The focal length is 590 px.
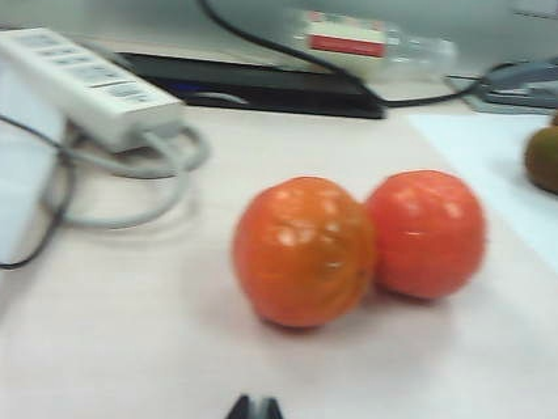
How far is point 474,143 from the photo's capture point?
55.4cm

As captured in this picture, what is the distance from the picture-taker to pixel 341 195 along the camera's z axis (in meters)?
0.306

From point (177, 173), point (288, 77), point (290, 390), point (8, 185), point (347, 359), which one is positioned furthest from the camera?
point (288, 77)

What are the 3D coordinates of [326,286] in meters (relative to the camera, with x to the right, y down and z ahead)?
(0.023, 0.037, 0.288)

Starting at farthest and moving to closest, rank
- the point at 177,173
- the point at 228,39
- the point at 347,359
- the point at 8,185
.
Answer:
the point at 228,39 → the point at 177,173 → the point at 8,185 → the point at 347,359

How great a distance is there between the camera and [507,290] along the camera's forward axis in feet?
1.239

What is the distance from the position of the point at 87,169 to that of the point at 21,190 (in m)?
0.080

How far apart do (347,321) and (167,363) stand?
0.330 ft

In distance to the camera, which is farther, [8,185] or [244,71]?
[244,71]

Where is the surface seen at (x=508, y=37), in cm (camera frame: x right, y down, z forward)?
(27.8, -20.9, 69.6)

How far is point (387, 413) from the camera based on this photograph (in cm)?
28.8

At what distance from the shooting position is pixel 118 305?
323mm

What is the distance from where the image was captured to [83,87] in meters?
0.439

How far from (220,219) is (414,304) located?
0.137 metres

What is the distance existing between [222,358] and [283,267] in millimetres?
58

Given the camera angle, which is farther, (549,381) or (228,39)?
(228,39)

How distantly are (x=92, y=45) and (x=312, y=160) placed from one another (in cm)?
28.8

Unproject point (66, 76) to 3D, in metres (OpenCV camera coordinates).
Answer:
(-0.159, -0.100, 0.452)

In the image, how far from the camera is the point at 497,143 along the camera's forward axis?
561 millimetres

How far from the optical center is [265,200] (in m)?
0.303

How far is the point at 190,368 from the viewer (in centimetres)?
29.5

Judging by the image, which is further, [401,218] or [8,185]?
[8,185]

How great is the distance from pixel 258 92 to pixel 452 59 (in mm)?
244
